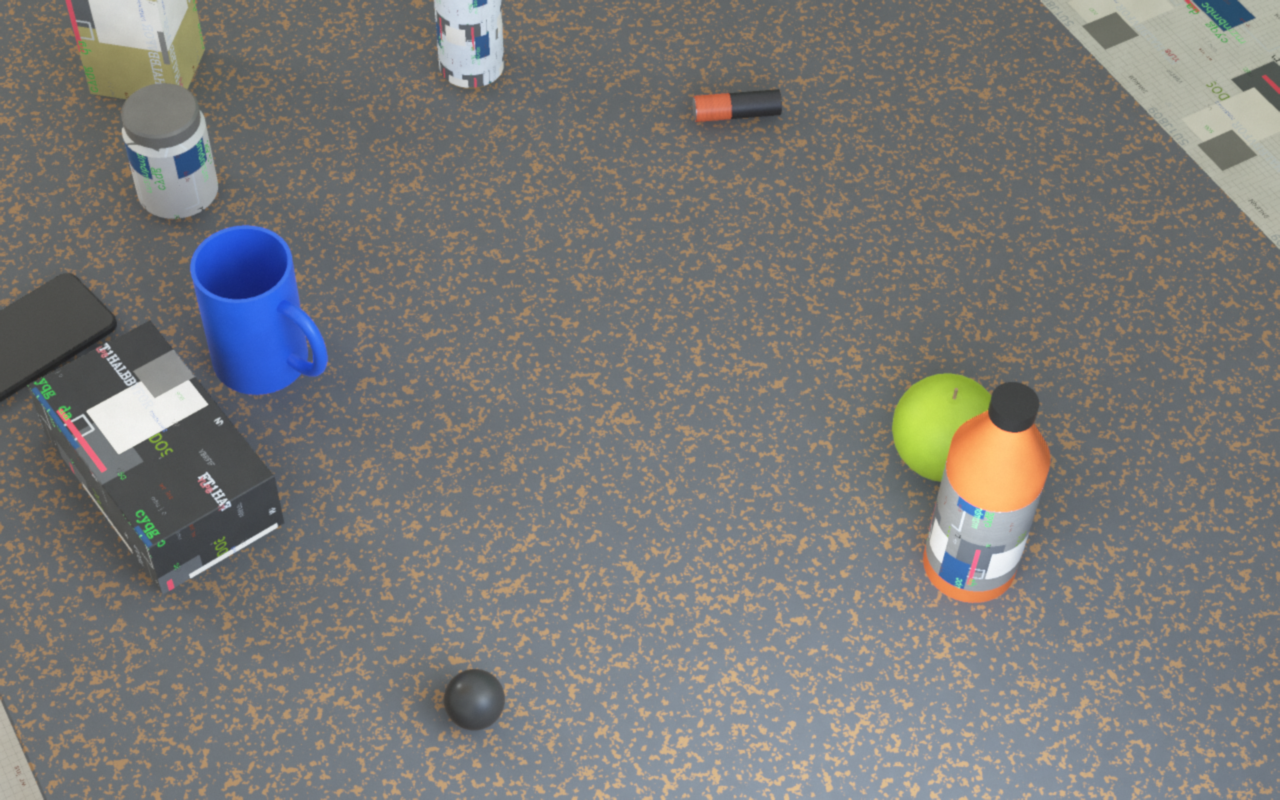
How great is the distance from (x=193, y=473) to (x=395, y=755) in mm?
237

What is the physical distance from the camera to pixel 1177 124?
2689 millimetres

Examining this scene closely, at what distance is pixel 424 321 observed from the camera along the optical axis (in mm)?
1569

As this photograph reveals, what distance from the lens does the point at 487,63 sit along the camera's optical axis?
1.691m

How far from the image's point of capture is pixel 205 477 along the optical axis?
4.627 ft

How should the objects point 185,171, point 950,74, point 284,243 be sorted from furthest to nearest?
point 950,74, point 185,171, point 284,243

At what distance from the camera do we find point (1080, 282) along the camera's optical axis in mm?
1606

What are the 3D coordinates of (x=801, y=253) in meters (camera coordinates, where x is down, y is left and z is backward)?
(-0.113, -0.125, -1.617)

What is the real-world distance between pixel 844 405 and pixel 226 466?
0.446 m

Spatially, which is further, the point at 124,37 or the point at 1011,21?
the point at 1011,21

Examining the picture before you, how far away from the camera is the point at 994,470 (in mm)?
1322

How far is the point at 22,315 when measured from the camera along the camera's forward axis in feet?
5.097

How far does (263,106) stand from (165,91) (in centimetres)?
13.4

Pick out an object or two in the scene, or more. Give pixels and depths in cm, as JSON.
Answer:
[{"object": "box", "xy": [157, 455], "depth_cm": 142.0}, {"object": "bottle", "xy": [988, 498], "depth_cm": 133.4}]

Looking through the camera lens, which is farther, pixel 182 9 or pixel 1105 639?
pixel 182 9

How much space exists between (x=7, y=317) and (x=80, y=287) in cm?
5.7

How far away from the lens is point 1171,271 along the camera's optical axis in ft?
5.298

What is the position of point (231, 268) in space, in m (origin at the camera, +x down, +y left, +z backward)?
(-0.095, 0.294, -1.508)
